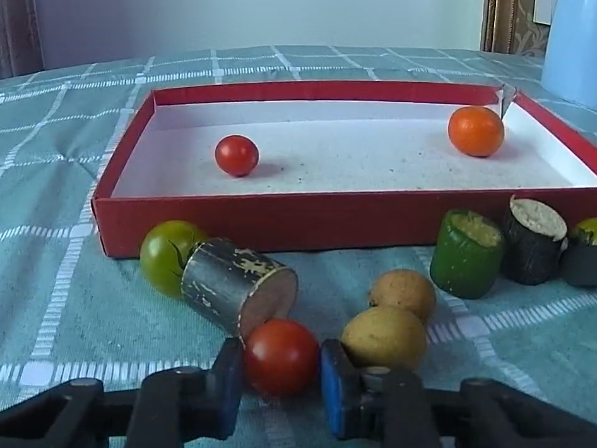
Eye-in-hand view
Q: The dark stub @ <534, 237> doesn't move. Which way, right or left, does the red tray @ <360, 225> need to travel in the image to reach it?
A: right
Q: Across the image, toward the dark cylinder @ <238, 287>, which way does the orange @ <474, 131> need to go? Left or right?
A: left
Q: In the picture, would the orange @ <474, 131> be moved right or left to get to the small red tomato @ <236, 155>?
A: left
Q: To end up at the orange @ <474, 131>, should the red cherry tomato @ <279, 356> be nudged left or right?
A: right
